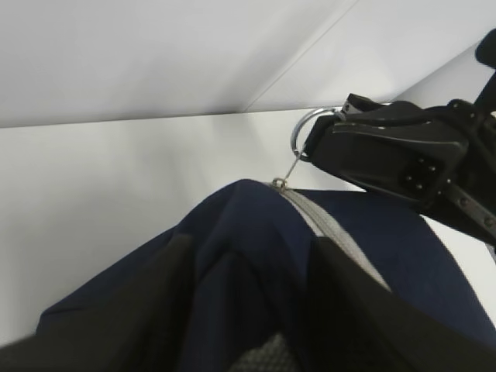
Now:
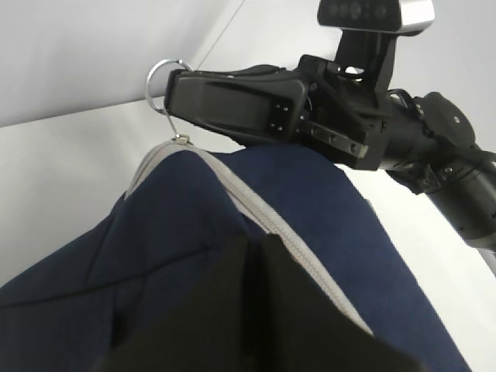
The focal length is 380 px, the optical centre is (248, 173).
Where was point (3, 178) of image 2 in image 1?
[67, 182]
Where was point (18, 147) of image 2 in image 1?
[86, 153]
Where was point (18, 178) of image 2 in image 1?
[82, 184]
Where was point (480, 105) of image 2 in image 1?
out of view
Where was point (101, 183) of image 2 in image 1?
[158, 200]
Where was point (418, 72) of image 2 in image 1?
hidden
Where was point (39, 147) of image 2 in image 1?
[105, 155]
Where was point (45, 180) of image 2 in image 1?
[106, 190]
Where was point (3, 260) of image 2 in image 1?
[55, 266]
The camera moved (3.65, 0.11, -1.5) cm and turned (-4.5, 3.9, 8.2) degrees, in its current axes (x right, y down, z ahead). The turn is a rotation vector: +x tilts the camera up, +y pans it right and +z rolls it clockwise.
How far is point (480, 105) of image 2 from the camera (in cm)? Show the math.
Same point in image 1: out of view, so can't triangulate
Depth ~ 64.9 cm
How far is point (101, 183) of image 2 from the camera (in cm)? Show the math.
Same point in image 1: (158, 200)
Lens distortion: small
Corrected for the turn = (158, 200) rotated by (4.5, -3.9, -8.2) degrees = (133, 185)
Parallax in x = 133 - 101 = 32 px
Pixels from centre = 133 - 248 = -115 px
Depth = (focal length * move right - pixels from centre * move ahead) / parallax = (380 * 3.65 - (-115) * (-1.5)) / 32 = (1387 - 172.5) / 32 = 1214.5 / 32 = 38.0 cm
